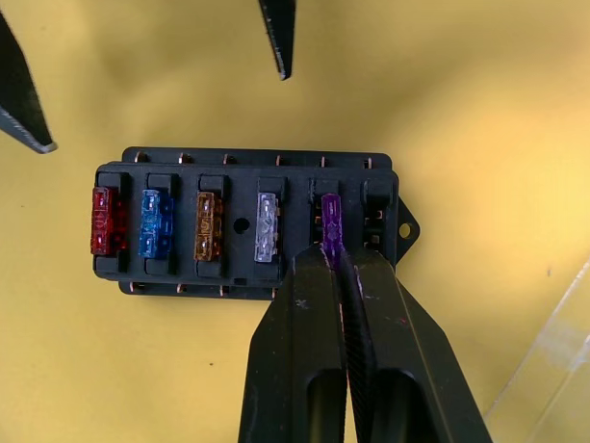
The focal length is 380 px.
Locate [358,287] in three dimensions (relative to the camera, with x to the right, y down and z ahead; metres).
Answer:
(0.012, 0.013, 0.073)

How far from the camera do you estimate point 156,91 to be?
0.144m

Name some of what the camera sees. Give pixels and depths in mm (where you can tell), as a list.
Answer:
- purple fuse [330,224]: 106 mm
- red fuse [105,221]: 119 mm
- blue fuse [154,224]: 118 mm
- clear grey fuse [266,226]
- orange-brown fuse [208,226]: 118 mm

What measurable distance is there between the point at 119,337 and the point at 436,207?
0.418 feet

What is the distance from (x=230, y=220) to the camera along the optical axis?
0.401 feet

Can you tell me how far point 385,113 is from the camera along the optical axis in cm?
13.8

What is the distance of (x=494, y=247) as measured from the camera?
135mm

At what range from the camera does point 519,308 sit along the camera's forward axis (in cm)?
13.4

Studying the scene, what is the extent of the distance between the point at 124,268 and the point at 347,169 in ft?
0.260

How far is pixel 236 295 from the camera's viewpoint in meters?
0.132

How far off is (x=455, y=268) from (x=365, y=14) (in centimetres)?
9.8

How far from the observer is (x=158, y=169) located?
12.3cm

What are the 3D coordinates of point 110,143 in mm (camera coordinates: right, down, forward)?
(-71, -30, 144)

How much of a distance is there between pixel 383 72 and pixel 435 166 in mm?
39

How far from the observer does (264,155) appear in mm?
133
